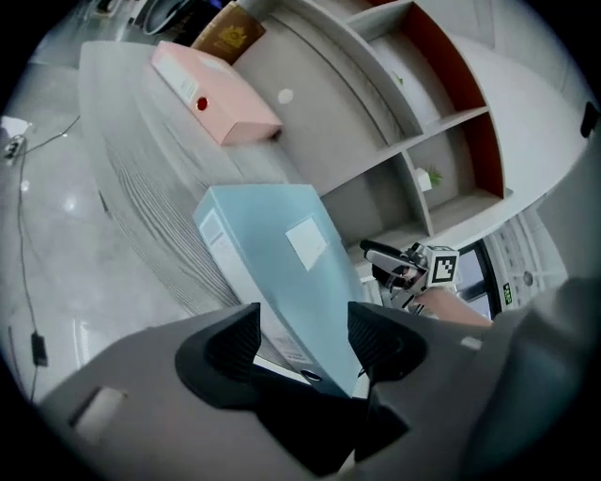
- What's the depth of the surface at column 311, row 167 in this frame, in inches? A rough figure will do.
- In camera coordinates, the surface at column 311, row 167 has a depth of 17 in.
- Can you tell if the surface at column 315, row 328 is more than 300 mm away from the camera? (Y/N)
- N.
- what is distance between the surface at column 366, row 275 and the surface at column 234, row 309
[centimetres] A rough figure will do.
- The 3D distance between the surface at column 366, row 275 and the surface at column 234, row 309 comes to 56 cm.
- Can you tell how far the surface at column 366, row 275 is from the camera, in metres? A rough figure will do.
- The estimated depth of the surface at column 366, row 275 from the camera is 0.53 m.
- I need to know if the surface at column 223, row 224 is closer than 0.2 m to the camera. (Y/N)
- Y.
